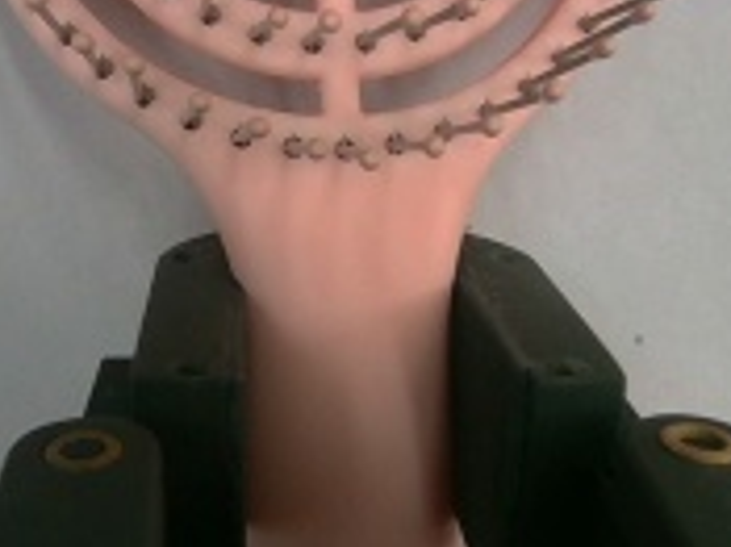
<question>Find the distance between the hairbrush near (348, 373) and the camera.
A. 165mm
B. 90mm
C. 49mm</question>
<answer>B.</answer>
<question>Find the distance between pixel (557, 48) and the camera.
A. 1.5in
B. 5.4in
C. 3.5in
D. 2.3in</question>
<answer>C.</answer>
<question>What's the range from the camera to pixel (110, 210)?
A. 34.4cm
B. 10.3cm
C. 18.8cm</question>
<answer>B.</answer>
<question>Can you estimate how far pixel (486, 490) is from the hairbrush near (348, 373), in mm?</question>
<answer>17mm</answer>
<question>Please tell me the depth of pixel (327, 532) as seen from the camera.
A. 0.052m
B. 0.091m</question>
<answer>B.</answer>
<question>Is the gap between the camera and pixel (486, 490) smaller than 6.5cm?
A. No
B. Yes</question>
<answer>A.</answer>
